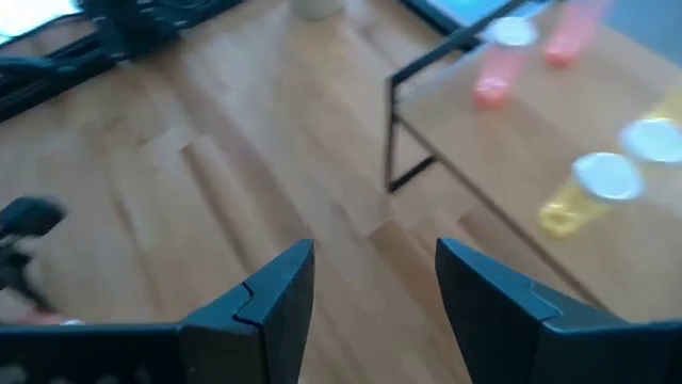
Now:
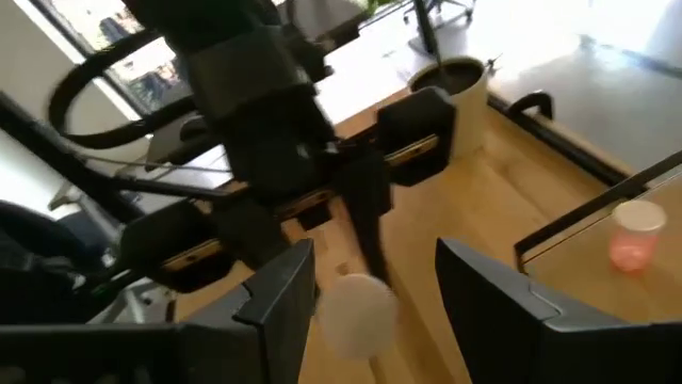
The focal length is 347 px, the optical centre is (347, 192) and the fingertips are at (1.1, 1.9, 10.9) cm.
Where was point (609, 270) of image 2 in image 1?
[474, 103]
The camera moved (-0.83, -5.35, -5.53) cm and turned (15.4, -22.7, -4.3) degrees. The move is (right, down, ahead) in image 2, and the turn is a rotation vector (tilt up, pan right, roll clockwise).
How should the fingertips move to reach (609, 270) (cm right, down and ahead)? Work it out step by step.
Match in image 1: (474, 103)
Lens distortion: small
With the camera's turn undone = (474, 103) rotated by (-15.4, 22.7, 4.3) degrees = (665, 206)
Parallax in y = 206 − 270 = -64 px
Pixels from centre = 206 − 192 = 14 px
Depth = (focal length × move down − pixels from centre × move ahead) / parallax = (347 × (-5.35) − 14 × (-5.53)) / (-64) = (-1856.45 − (-77.42)) / (-64) = -1779.03 / (-64) = 27.8 cm
Right of the camera ≈ 21.2 cm
Down from the camera ≈ 6.3 cm
Offset = (right, down, depth) − fingertips = (21.2, 6.3, 27.8) − (1.1, 1.9, 10.9) = (20.1, 4.4, 16.9) cm
Between the fingers? no
